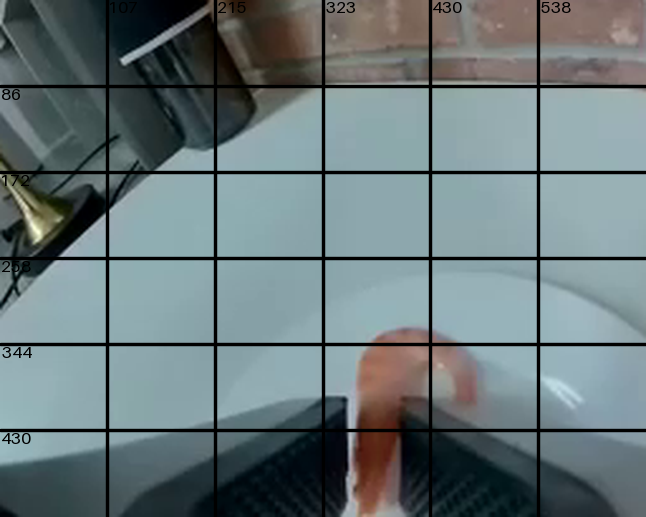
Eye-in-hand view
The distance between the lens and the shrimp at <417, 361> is 0.126 meters.
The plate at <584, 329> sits 0.102 meters from the camera.
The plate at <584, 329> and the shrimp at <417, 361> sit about 0.055 meters from each other.
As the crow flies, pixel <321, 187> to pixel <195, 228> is 0.095 meters.
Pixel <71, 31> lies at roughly 0.322 meters from the camera.
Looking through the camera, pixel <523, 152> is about 0.180 meters away.
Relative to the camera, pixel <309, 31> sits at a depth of 0.307 meters.
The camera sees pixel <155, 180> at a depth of 0.351 meters.
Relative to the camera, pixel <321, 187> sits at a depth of 0.233 meters.
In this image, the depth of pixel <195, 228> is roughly 0.261 meters.
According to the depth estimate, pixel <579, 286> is 0.126 meters from the camera.
